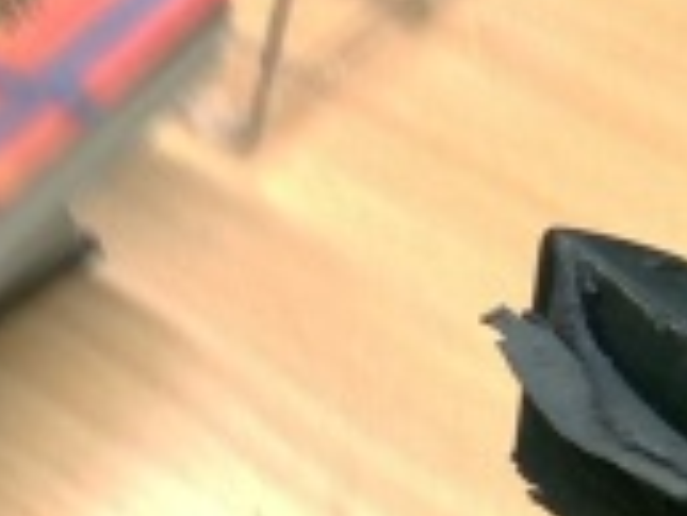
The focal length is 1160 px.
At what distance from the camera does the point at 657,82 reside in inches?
15.79

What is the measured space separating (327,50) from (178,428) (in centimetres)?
15.8

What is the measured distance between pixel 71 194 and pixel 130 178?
0.097 metres

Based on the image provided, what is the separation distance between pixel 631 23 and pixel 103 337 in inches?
9.28

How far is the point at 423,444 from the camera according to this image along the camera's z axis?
0.907ft

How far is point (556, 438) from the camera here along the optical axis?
3.74 inches

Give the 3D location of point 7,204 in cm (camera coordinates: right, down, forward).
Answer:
(-5.8, -0.9, 19.6)

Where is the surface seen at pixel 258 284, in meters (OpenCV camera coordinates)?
(-0.022, 0.007, 0.299)

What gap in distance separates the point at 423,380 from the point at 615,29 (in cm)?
18.2

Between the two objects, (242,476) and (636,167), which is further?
(636,167)

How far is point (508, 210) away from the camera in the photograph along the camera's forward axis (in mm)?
341

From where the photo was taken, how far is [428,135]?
14.05 inches

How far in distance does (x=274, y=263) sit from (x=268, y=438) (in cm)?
5.5

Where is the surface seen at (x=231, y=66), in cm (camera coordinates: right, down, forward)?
(-3.5, -6.0, 36.1)

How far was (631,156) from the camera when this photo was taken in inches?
14.58

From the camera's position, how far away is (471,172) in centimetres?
34.9

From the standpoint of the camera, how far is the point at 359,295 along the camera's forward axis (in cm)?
30.5

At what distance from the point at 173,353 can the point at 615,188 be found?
5.82 inches

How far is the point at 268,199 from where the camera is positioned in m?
0.322
